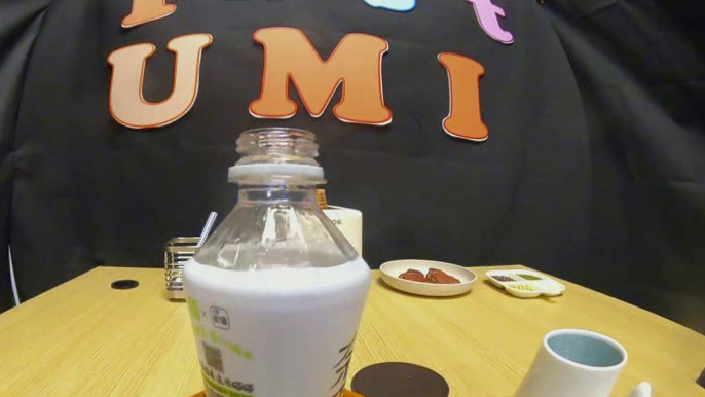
How far does the camera sit from the bottle at pixel (274, 353) in cm? Roughly is fine. Spell it out. eight centimetres
Work out how far the table at pixel (40, 373) is from the camera's viewpoint. (Unit: cm) Roughly is fine. Spell it out. sixteen centimetres
Based on this photo, what's the distance between the point at (126, 216) and the table at pixel (40, 373) in cm? Roughly is fine. Spell it out. fifty-six centimetres
Can you tell how far the point at (205, 16) is from the camera in cm? Roughly is fine. Spell it out. seventy-one centimetres
I want to know how far the point at (181, 86) is from the camera. (Unit: cm) Roughly is fine. Spell it out. sixty-eight centimetres
What's the range from the camera to the point at (103, 58) in cm? Roughly is fine. Spell it out. sixty-four centimetres
Tell me the distance from the viewpoint to the point at (99, 257). (Unit: cm) Roughly is fine. Spell it out. sixty-two centimetres
